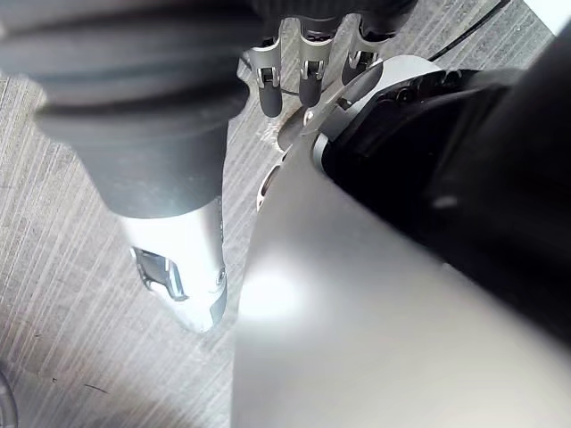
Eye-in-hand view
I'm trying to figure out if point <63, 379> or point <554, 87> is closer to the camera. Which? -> point <554, 87>
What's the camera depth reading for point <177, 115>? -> about 4.4 cm
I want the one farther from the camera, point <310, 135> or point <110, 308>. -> point <110, 308>
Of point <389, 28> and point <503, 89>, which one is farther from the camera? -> point <389, 28>
